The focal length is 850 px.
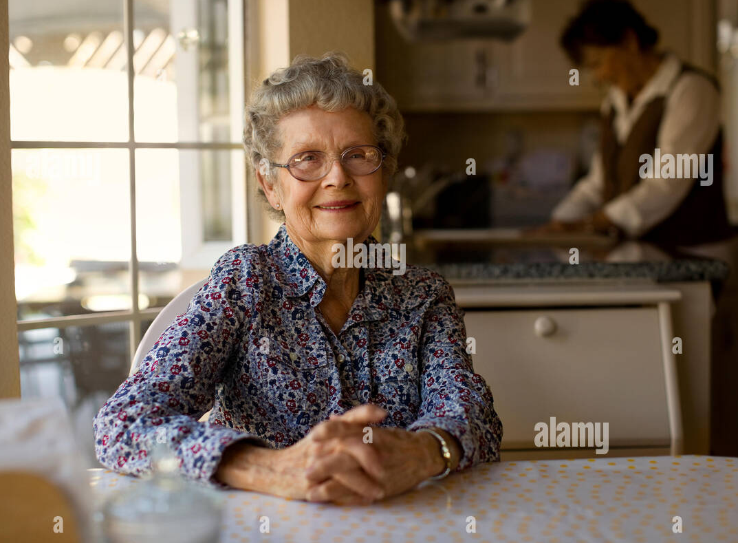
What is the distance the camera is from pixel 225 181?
2451mm

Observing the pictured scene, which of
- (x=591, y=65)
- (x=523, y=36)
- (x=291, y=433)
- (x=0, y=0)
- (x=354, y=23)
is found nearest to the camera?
(x=291, y=433)

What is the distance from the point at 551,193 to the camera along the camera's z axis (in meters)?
5.50

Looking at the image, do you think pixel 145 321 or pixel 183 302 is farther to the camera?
pixel 145 321

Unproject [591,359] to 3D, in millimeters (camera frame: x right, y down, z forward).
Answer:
(514, 203, 1958)

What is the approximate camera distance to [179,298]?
1474mm

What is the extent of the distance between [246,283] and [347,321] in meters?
0.18

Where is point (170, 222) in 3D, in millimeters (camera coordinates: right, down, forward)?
(-545, -134, 2337)

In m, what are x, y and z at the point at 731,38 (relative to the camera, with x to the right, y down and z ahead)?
(2.71, -1.74, 6.41)

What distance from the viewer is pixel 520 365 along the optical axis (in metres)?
1.96

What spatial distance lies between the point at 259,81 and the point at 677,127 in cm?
208

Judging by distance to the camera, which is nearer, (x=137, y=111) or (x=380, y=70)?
(x=137, y=111)

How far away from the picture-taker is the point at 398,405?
1.34m

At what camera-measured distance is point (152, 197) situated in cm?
229

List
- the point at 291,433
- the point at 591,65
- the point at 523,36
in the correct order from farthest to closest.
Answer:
the point at 523,36 > the point at 591,65 > the point at 291,433

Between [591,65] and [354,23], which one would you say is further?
[591,65]

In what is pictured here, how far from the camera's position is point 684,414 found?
6.88 feet

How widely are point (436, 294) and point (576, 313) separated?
0.65 metres

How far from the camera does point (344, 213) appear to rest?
139 cm

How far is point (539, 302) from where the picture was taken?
1973 mm

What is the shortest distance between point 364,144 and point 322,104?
94 millimetres

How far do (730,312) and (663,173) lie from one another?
559 millimetres

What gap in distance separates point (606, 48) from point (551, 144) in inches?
91.1
